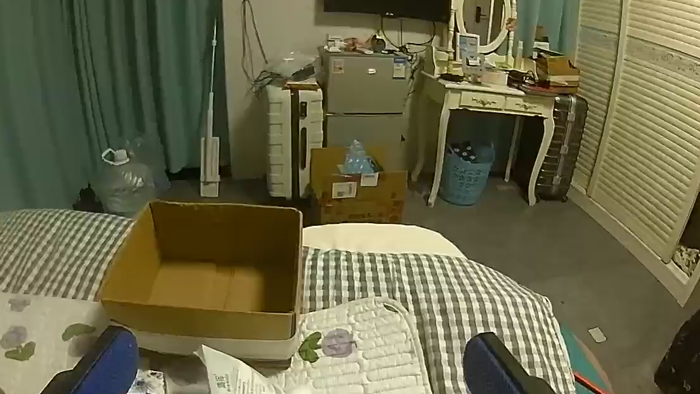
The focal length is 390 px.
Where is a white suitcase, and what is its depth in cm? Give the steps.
Pixel: (295, 113)
Endpoints: (268, 142), (322, 141)
Size in pixels = √((322 − 268)² + (142 − 141)²) = 54 px
Physical size ≈ 26.2 cm
Distance = focal length × physical size / size in pixels = 390 × 26.2 / 54 = 189.2 cm
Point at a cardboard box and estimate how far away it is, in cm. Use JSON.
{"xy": [196, 274], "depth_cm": 55.0}
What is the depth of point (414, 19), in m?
1.944
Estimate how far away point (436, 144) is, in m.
2.036
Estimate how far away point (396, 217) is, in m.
1.733
